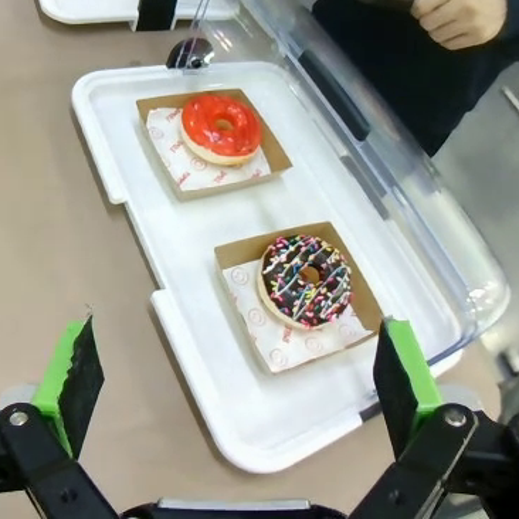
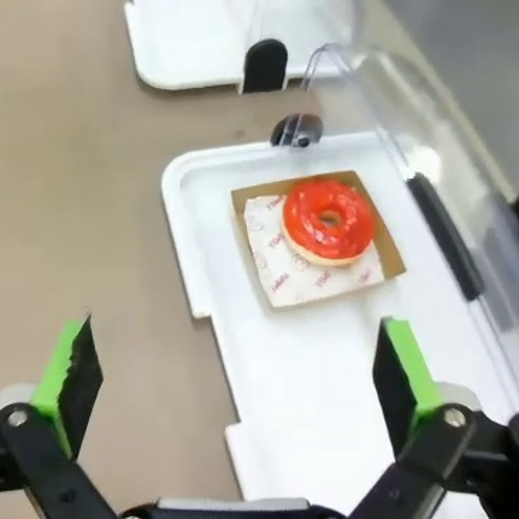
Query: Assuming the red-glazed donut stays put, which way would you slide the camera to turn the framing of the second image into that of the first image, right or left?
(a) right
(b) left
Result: (a) right
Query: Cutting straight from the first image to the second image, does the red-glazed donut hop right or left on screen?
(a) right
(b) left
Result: (a) right
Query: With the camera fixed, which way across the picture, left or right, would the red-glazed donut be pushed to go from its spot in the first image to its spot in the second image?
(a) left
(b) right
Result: (b) right
